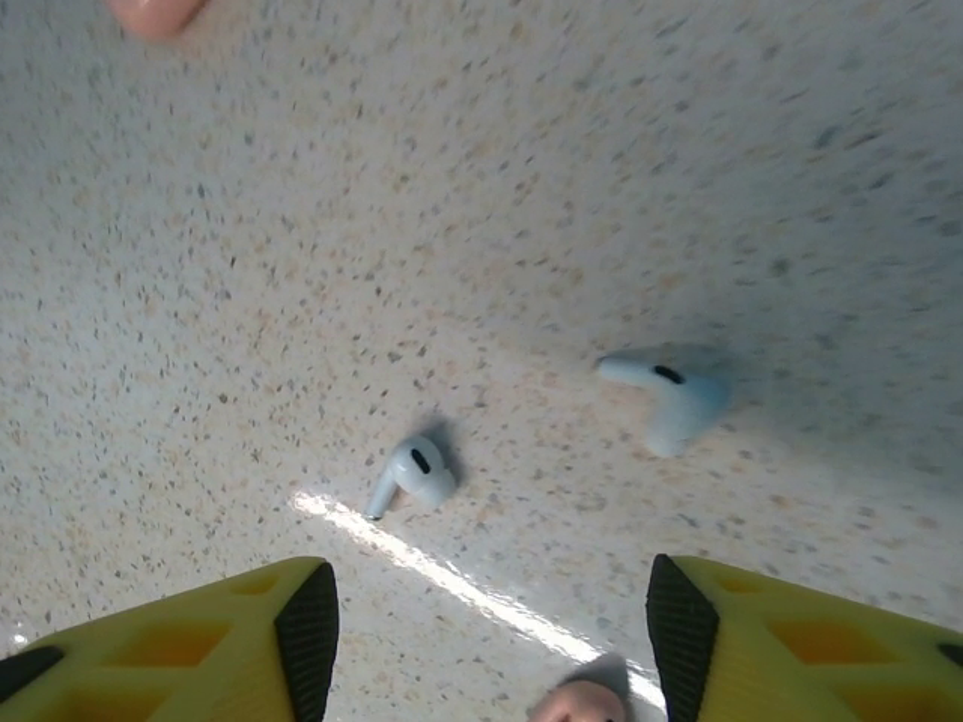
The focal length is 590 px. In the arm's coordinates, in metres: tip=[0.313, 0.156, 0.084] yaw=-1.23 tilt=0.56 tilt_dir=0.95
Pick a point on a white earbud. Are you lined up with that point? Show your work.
White earbud: at (689, 402)
Where the gripper would land: (583, 489)
Offset right in the picture ≈ 0.028 m
Offset up in the picture ≈ 0.025 m
Picture right, in the arm's axes = (cos(yaw), sin(yaw)) = (cos(-1.23), sin(-1.23)) = (0.334, -0.942)
Picture up, in the arm's axes = (-sin(yaw), cos(yaw)) = (0.942, 0.334)
Move = offset right * picture right + offset up * picture up = 0.028 * (0.334, -0.942) + 0.025 * (0.942, 0.334) = (0.033, -0.018) m
Target = tip + move = (0.313, 0.156) + (0.033, -0.018) = (0.346, 0.138) m
Length of the move = sqrt(0.033^2 + (-0.018)^2) = 0.038 m
Lined up (within 0.02 m)? 0.038 >= 0.02, so no
